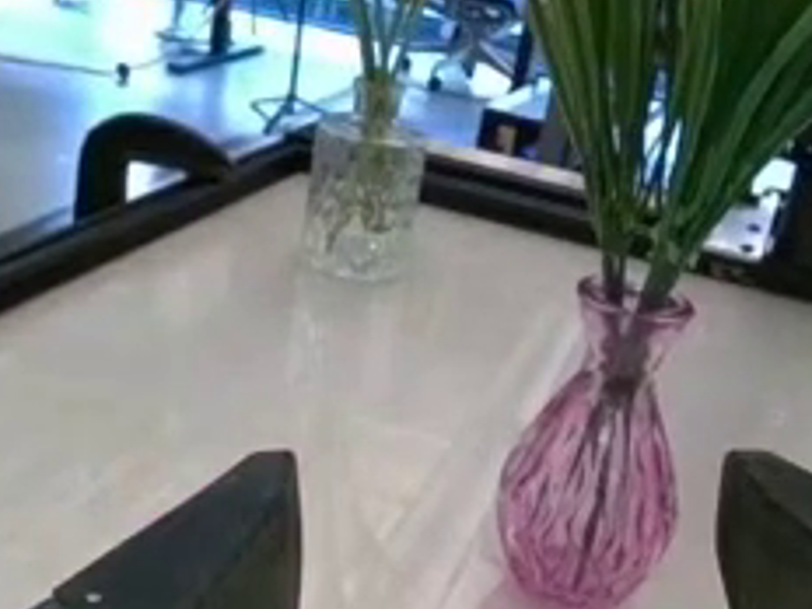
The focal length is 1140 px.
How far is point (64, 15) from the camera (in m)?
4.931
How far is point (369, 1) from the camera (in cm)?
59.5
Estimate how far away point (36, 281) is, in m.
0.565
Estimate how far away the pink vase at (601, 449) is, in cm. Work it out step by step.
Actual size ≈ 4.8 cm
Endpoints: (525, 433), (668, 463)
Size in pixels = sqrt((668 - 525)^2 + (463 - 433)^2) = 146 px
Depth = focal length * actual size / size in pixels = 1140 * 4.8 / 146 = 37.5 cm
